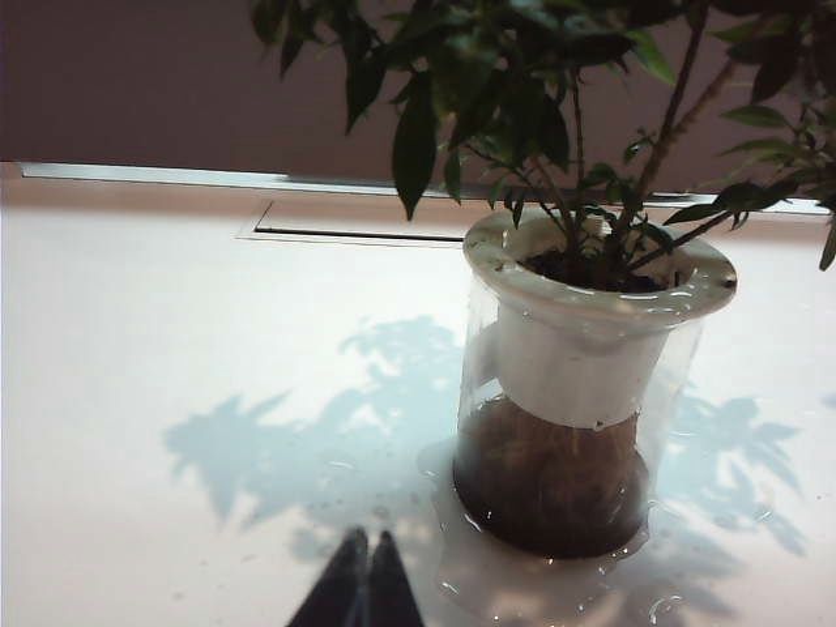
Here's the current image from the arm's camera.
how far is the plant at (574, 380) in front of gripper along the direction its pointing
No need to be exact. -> 13 centimetres
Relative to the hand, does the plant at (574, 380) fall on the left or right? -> Right
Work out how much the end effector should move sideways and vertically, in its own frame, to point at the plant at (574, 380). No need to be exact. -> Right by 7 centimetres, down by 6 centimetres
